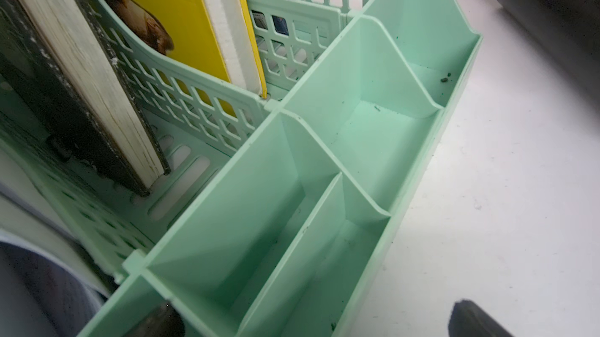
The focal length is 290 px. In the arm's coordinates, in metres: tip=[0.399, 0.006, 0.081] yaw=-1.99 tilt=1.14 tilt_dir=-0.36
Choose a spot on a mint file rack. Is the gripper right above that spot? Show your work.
Mint file rack: pixel (255, 239)
Spot straight below the gripper: (326, 331)
Offset right in the picture ≈ -0.037 m
Offset up in the picture ≈ 0.041 m
Picture right, in the arm's axes = (cos(yaw), sin(yaw)) = (cos(-1.99), sin(-1.99)) = (-0.407, -0.913)
Picture up, in the arm's axes = (-sin(yaw), cos(yaw)) = (0.913, -0.407)
Move = offset right · picture right + offset up · picture up = -0.037 · (-0.407, -0.913) + 0.041 · (0.913, -0.407) = (0.052, 0.017) m
New position = tip + move = (0.399, 0.006) + (0.052, 0.017) = (0.451, 0.023) m
Length of the move = √(0.052² + 0.017²) = 0.055 m
Lined up (within 0.02 m)? 0.055 ≥ 0.02, so no
